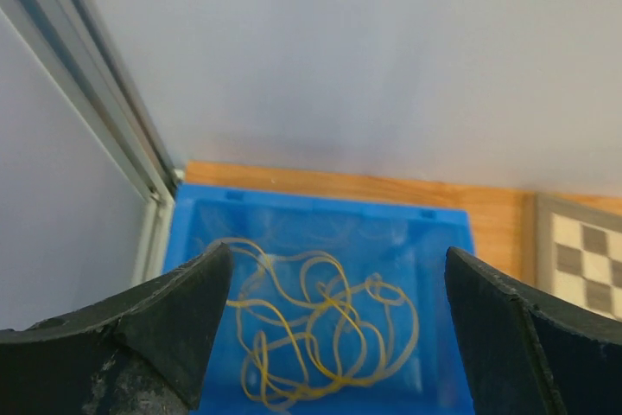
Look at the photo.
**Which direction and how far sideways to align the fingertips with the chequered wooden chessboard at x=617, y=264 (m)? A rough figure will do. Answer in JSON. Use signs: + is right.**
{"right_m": 0.29}

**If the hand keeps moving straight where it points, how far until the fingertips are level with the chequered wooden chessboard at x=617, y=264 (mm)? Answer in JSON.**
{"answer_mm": 119}

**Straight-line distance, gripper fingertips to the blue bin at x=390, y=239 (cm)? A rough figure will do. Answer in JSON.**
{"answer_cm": 16}

